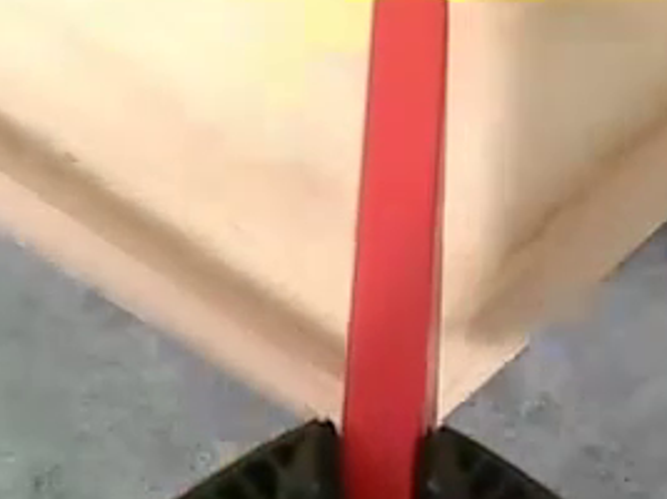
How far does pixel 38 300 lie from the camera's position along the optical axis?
0.668ft

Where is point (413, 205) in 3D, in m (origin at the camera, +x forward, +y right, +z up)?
(0.133, 0.009, 0.005)

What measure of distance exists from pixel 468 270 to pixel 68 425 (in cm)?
8.5

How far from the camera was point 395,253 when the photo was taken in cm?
13.3

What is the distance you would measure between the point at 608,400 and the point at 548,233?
0.129 feet

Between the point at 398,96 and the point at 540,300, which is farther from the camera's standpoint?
the point at 540,300

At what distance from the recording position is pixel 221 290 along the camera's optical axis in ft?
0.63

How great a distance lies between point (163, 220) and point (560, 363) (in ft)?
0.24

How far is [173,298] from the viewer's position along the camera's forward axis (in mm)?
191

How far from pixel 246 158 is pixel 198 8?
25 millimetres

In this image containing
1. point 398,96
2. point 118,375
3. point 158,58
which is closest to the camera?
point 398,96

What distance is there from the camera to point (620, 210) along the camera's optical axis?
168 mm

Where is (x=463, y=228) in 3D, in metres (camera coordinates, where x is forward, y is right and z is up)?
(0.183, 0.021, 0.003)

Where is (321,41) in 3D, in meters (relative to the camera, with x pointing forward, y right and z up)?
(0.169, -0.002, 0.031)

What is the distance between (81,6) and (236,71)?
0.02 metres

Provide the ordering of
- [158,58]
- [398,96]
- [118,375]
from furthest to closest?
[118,375]
[158,58]
[398,96]

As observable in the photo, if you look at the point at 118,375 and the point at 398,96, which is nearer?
the point at 398,96

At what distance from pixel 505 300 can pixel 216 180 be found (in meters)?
0.05

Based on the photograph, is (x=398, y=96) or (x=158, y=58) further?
(x=158, y=58)

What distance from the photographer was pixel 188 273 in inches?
7.52

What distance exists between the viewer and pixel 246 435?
214 mm

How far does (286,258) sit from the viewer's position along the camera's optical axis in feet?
0.63

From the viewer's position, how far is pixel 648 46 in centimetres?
16.1
